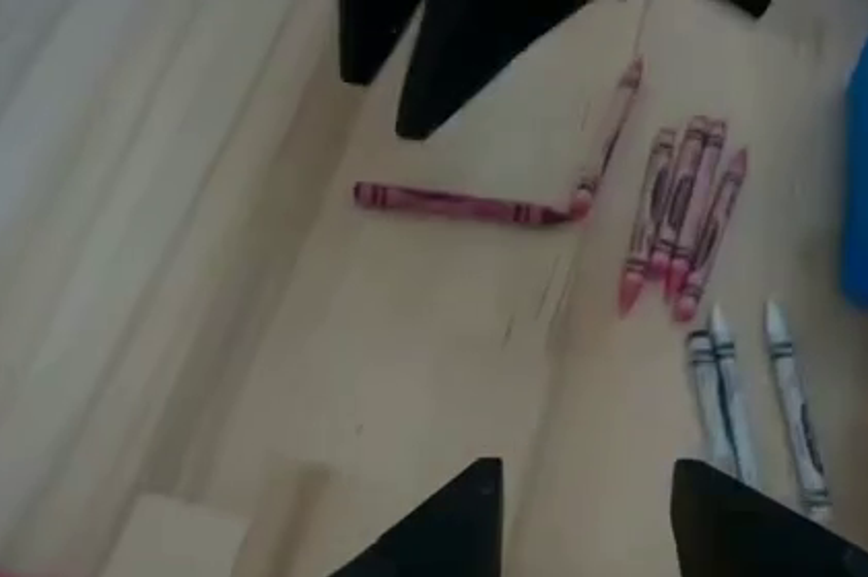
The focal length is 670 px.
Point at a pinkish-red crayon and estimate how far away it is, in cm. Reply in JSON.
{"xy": [378, 196], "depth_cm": 28.6}
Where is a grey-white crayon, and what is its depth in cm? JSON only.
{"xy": [778, 330], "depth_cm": 27.9}
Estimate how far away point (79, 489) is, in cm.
24.2
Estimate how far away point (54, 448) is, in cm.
24.6
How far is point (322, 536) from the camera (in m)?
0.244
